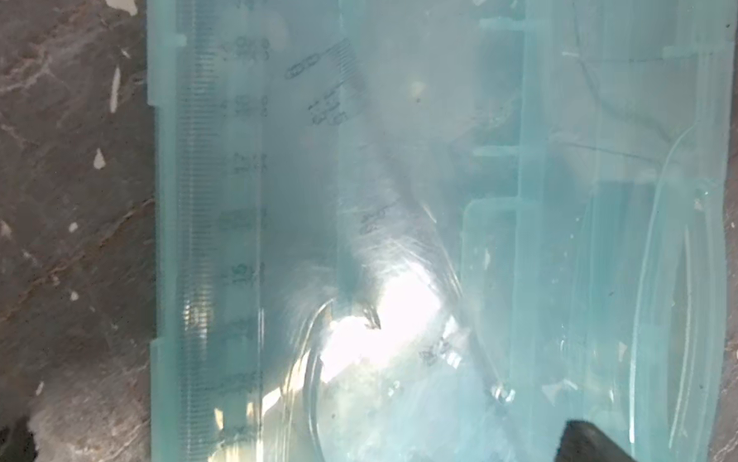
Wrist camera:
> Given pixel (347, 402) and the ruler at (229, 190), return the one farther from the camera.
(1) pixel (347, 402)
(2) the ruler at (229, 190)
1
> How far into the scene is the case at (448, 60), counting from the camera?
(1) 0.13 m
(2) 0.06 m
1
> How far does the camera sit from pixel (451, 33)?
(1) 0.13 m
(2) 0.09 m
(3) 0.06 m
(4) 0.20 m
1
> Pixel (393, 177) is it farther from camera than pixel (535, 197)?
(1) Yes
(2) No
2
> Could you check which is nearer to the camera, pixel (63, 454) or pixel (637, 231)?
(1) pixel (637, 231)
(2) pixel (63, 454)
2
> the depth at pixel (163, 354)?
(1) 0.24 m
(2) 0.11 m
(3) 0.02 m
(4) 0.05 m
2
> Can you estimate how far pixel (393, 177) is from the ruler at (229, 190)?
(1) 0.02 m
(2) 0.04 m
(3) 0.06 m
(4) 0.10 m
2
